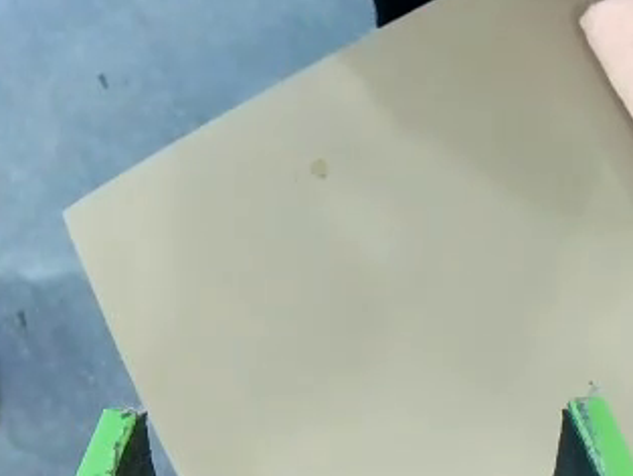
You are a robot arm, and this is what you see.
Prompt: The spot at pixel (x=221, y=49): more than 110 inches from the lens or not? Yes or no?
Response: no

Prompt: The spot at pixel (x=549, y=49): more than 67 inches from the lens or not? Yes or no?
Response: no

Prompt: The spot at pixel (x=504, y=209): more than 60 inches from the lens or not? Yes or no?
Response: no

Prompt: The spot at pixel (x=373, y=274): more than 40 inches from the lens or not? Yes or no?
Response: no

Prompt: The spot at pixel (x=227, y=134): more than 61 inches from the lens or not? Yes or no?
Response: no

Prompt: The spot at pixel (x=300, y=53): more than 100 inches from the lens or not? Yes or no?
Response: no

